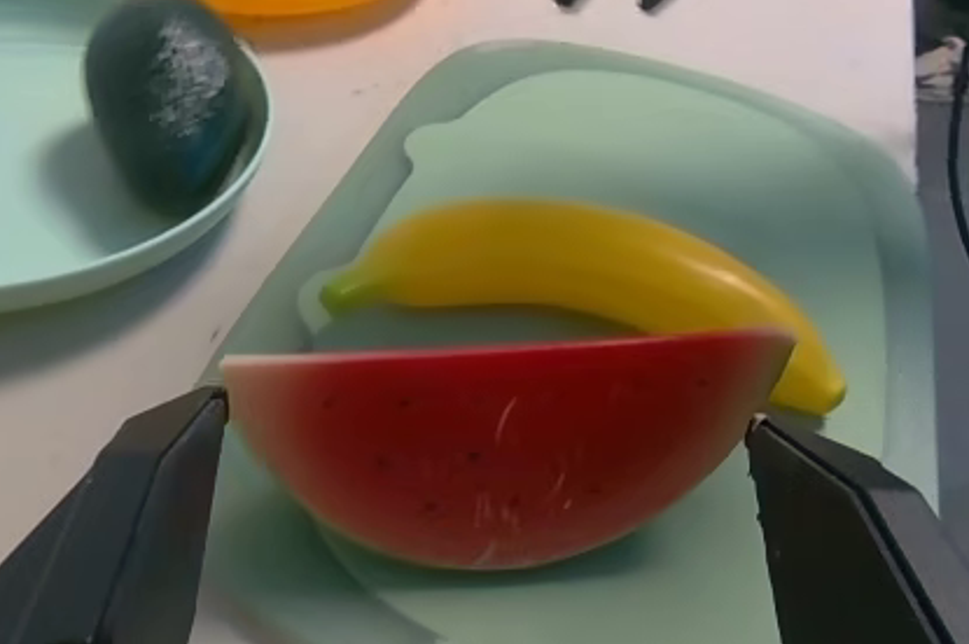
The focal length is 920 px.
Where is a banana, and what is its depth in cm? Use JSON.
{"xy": [589, 260], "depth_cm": 29.8}
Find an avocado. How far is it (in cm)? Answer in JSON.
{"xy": [164, 66], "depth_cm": 31.7}
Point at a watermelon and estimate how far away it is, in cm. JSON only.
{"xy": [512, 453], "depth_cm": 21.4}
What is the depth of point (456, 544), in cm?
22.5
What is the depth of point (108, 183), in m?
0.339
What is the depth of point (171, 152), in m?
0.313
